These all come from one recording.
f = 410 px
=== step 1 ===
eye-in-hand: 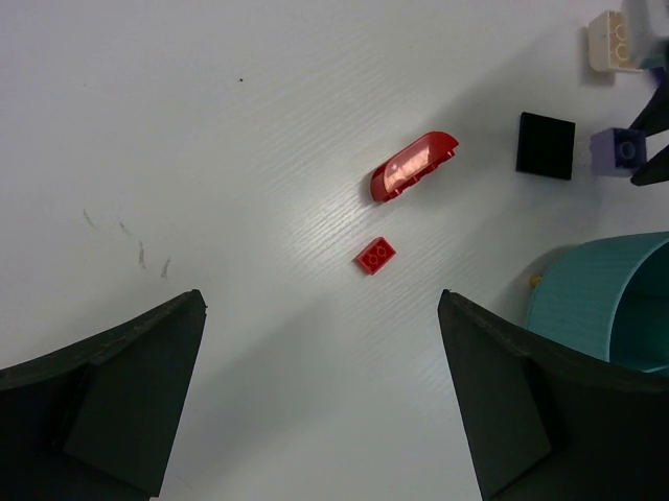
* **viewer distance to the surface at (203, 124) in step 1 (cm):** 28
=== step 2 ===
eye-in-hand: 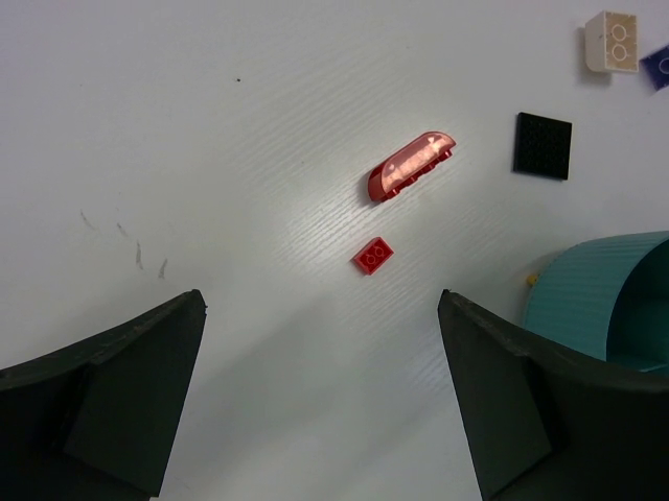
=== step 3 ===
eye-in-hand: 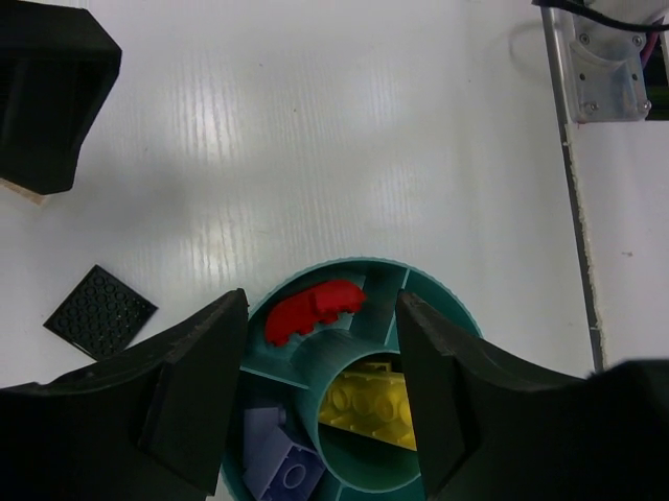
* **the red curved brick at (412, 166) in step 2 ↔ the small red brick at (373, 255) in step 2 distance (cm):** 7
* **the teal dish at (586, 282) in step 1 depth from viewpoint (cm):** 25
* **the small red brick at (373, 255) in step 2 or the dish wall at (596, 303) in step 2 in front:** dish wall
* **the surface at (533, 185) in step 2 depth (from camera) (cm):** 33
